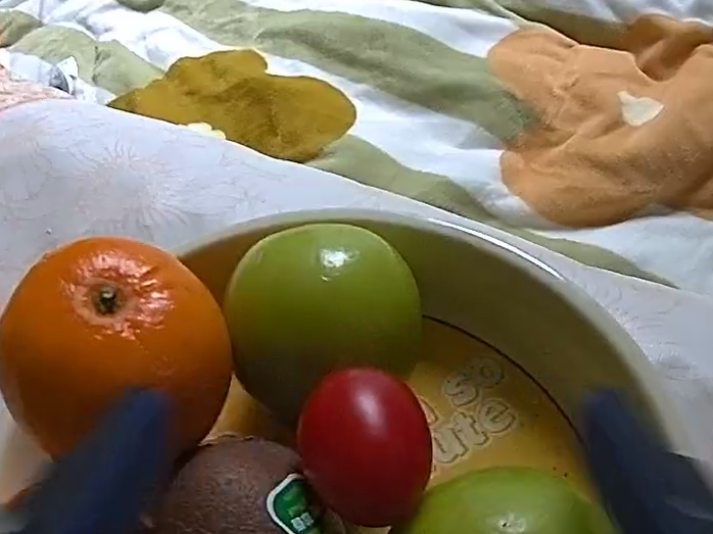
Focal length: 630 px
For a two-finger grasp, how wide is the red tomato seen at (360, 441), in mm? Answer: It's about 27 millimeters across.
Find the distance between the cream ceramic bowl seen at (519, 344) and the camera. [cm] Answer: 17 centimeters, roughly.
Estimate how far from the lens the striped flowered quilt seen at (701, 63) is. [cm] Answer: It's about 48 centimeters away.
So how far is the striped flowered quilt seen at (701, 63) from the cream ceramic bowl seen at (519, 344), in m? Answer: Around 0.43 meters, point to point.
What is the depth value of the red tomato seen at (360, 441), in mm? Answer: 119 millimeters from the camera.
